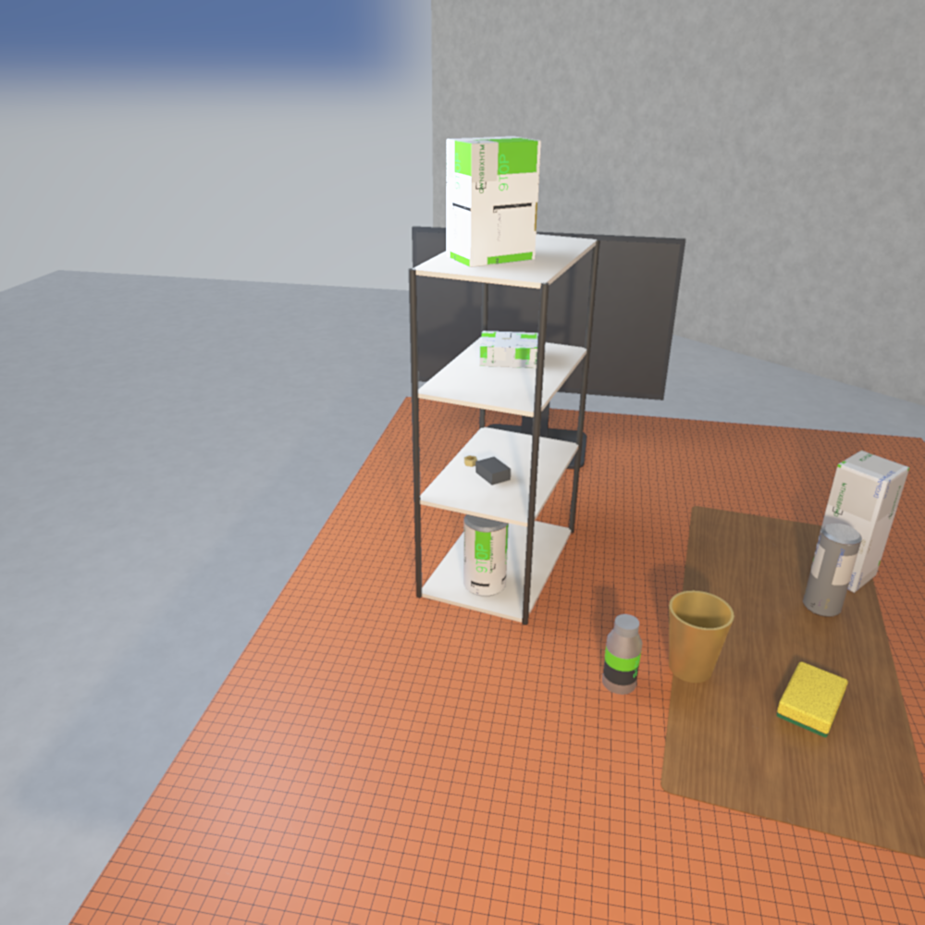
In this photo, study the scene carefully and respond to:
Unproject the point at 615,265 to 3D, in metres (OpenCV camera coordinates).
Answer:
(0.282, -0.362, 1.434)

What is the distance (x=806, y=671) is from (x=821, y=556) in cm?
18.4

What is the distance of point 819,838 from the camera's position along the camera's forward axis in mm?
822

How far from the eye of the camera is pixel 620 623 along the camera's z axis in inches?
38.39

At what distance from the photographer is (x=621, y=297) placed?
1458 mm

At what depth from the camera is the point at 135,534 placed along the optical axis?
2.780 m

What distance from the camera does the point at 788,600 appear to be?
1180 millimetres

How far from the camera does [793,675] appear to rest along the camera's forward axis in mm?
1003

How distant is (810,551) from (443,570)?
24.18 inches

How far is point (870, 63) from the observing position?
3.595 meters

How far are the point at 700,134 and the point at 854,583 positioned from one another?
3773 mm

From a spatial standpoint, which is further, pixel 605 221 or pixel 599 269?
pixel 605 221

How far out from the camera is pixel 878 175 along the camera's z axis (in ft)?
12.186

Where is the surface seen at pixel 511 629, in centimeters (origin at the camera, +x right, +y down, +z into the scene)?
(7.1, 24.0, 111.8)

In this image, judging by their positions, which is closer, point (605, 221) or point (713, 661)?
point (713, 661)

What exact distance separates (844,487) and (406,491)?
2.436 feet

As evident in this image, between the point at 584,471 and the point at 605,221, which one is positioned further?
the point at 605,221
